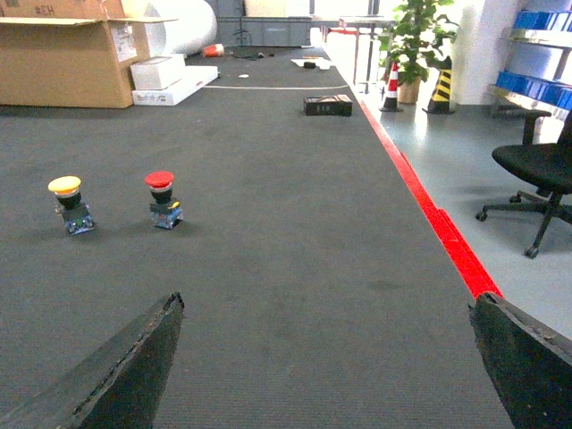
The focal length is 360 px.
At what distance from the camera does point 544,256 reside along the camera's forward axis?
180.7 centimetres

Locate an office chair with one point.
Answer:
(536, 170)

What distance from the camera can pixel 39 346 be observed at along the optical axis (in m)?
0.35

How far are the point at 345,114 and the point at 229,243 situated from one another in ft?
2.35

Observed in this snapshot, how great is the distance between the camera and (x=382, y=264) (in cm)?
47.3

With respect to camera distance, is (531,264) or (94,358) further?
(531,264)

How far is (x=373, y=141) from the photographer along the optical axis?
903mm

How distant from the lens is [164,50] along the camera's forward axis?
169.5cm

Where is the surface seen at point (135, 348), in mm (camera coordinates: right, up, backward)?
(-33, -27, -76)

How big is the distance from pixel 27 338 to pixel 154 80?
98.8 cm

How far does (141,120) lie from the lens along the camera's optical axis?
1.04m

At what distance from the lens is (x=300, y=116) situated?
108.4 cm

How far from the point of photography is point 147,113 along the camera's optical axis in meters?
1.10

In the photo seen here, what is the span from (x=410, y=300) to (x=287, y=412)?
0.634ft

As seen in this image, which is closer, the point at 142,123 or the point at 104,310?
the point at 104,310

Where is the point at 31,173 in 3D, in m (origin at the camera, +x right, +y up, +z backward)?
(-0.521, 0.097, -0.714)

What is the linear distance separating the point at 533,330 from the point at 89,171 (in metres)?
0.81

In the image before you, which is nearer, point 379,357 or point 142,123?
point 379,357
